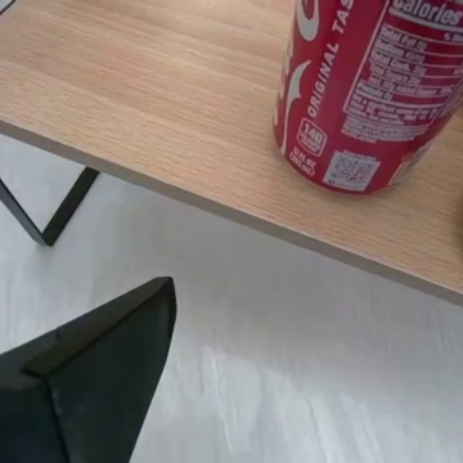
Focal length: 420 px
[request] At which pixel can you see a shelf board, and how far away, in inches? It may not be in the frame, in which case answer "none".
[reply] [162, 117], 7.0 in
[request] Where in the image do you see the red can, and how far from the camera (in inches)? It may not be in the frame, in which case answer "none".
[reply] [392, 90], 4.9 in
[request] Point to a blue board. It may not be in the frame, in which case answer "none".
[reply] none
